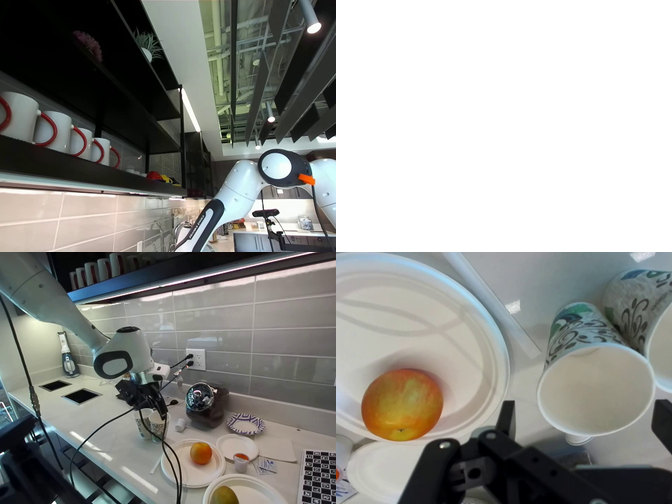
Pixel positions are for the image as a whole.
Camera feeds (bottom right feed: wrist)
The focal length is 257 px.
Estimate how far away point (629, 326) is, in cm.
20.4
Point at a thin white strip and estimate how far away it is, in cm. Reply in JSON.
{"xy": [490, 301], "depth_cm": 25.6}
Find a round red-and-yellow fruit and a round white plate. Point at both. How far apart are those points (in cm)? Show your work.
Round red-and-yellow fruit: pixel (402, 404), depth ~ 24.9 cm
Round white plate: pixel (458, 329), depth ~ 26.7 cm
Offset across the image ~ 9.1 cm
Depth offset = 26.7 - 24.9 = 1.8 cm
Distance = sqrt(offset across the image**2 + depth offset**2) = sqrt(9.1**2 + 1.8**2) = 9.3 cm
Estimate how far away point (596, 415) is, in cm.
20.7
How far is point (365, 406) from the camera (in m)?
0.252
